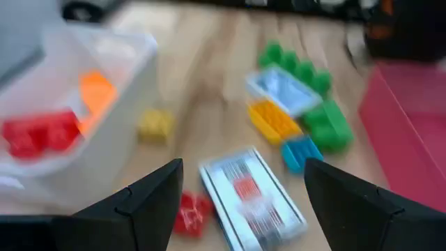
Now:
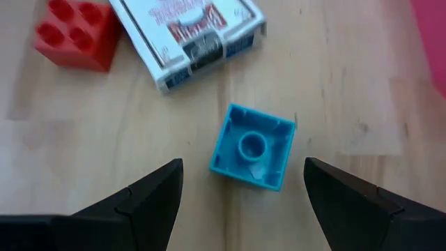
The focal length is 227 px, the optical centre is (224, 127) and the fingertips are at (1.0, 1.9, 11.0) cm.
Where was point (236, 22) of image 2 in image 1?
[291, 225]
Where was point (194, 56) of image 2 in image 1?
[264, 248]
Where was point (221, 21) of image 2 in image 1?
[281, 224]
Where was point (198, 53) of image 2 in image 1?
[267, 246]
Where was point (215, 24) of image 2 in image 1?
[278, 225]
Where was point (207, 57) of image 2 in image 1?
[272, 248]
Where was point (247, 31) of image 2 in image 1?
[298, 233]
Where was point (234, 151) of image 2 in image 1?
out of view
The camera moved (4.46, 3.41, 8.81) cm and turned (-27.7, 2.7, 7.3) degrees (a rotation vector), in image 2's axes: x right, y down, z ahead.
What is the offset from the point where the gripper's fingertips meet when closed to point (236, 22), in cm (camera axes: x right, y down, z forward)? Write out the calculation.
Same point in image 1: (291, 225)
Lens distortion: small
With the camera's turn undone = (291, 225) rotated by (27.7, -2.7, -7.3) degrees = (279, 102)
Shift in y = 102 - 22 = 80 px
Pixels from centre = 102 - 127 = -25 px
Depth = (focal length * move down - pixels from centre * move ahead) / shift = (227 * 3.41 - (-25) * 8.81) / 80 = (774.07 - (-220.25)) / 80 = 994.32 / 80 = 12.4 cm
Right of the camera = (x - centre x) * depth / focal length = (236 - 224) * 12.4 / 227 = 0.7 cm
Down from the camera = (y - centre y) * depth / focal length = (22 - 127) * 12.4 / 227 = -5.7 cm
Offset = (right, down, depth) - fingertips = (0.7, -5.7, 12.4) - (1.0, 1.9, 11.0) = (-0.3, -7.6, 1.4) cm
Is that point where the fingertips would close? no
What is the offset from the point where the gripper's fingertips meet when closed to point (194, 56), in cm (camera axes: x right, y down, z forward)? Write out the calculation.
Same point in image 1: (264, 248)
Lens distortion: small
With the camera's turn undone = (264, 248) rotated by (27.7, -2.7, -7.3) degrees = (256, 124)
Shift in y = 124 - 56 = 68 px
Pixels from centre = 124 - 127 = -3 px
Depth = (focal length * move down - pixels from centre * move ahead) / shift = (227 * 3.41 - (-3) * 8.81) / 68 = (774.07 - (-26.43)) / 68 = 800.5 / 68 = 11.8 cm
Right of the camera = (x - centre x) * depth / focal length = (194 - 224) * 11.8 / 227 = -1.6 cm
Down from the camera = (y - centre y) * depth / focal length = (56 - 127) * 11.8 / 227 = -3.7 cm
Offset = (right, down, depth) - fingertips = (-1.6, -3.7, 11.8) - (1.0, 1.9, 11.0) = (-2.6, -5.6, 0.8) cm
Is that point where the fingertips would close? no
